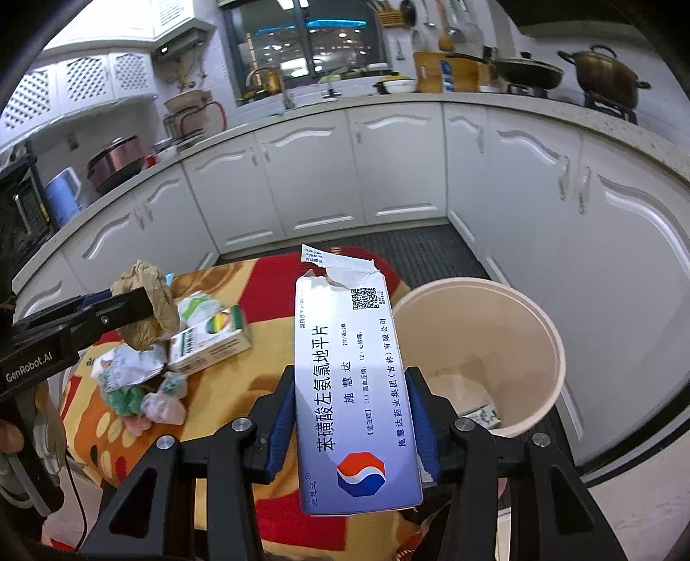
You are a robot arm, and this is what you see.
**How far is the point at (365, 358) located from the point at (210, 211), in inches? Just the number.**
60.7

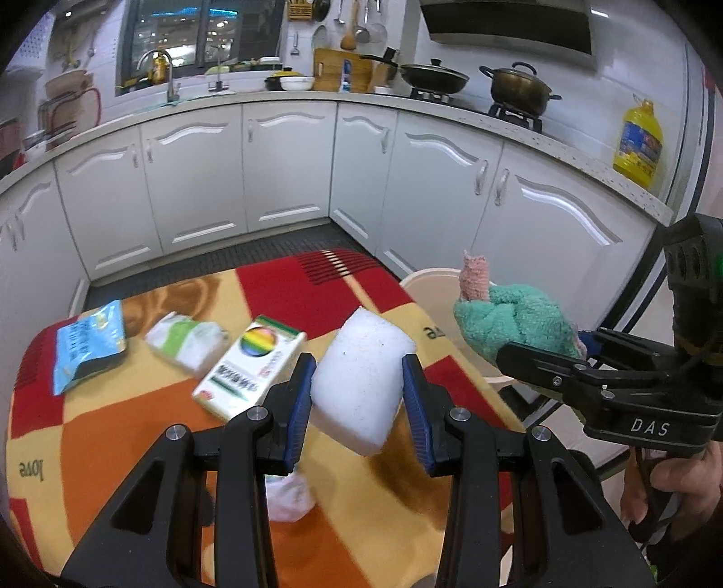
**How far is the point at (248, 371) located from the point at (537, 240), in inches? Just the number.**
27.3

